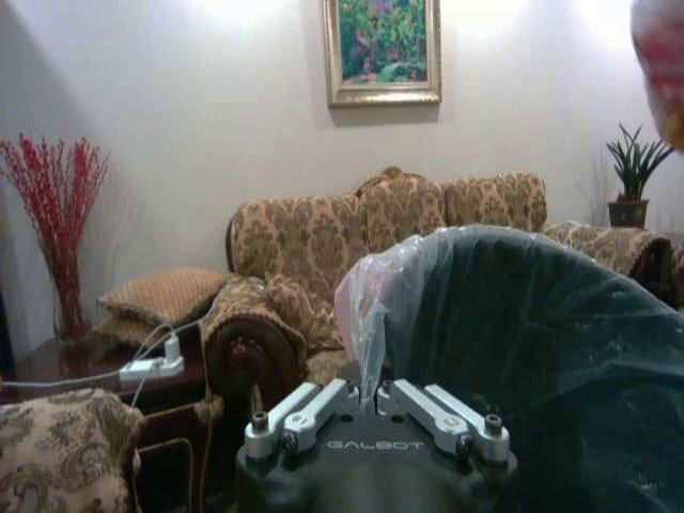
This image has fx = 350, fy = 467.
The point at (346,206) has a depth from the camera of 194cm.
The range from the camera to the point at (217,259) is 201cm.
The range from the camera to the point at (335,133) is 216cm.
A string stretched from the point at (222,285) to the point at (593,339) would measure 166cm.
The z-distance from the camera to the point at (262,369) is 123cm.
